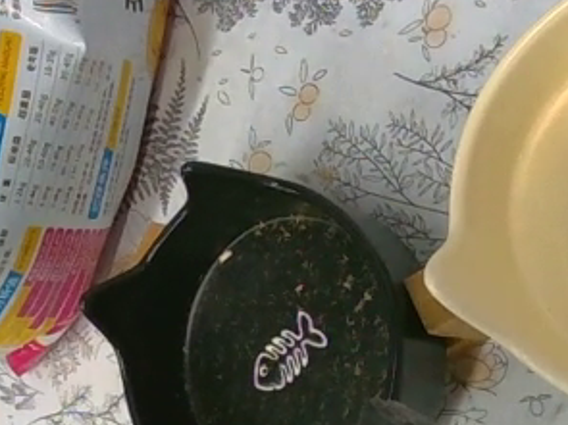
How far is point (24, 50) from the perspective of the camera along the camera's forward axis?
12.87 inches

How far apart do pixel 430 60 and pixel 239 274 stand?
4.35 inches

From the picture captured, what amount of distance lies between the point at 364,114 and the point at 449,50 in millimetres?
40

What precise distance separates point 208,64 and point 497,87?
181 mm

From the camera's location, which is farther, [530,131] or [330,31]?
[330,31]

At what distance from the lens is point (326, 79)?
1.214 feet

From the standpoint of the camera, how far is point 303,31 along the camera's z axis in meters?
0.382

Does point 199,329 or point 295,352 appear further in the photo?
point 199,329

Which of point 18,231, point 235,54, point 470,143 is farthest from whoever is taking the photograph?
point 235,54

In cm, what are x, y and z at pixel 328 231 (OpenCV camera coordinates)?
(1.5, 0.8, 32.7)

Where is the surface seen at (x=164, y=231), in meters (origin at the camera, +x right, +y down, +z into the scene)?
(-0.049, 0.008, 0.335)

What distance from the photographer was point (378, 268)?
28.0 cm

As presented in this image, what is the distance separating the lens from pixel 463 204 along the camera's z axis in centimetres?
26.5

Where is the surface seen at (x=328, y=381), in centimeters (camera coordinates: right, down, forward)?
(1.6, 6.4, 31.5)

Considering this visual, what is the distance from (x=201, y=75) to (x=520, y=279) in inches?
7.92

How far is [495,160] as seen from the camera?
0.273 meters

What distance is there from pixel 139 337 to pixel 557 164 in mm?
170

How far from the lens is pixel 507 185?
276 mm

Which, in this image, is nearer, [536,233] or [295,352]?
[536,233]

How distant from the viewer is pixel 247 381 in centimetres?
33.7

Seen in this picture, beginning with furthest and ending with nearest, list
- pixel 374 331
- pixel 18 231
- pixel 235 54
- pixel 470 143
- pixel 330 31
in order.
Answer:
pixel 235 54 → pixel 330 31 → pixel 18 231 → pixel 374 331 → pixel 470 143

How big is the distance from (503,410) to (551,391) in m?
0.018

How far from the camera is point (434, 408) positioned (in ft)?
0.956
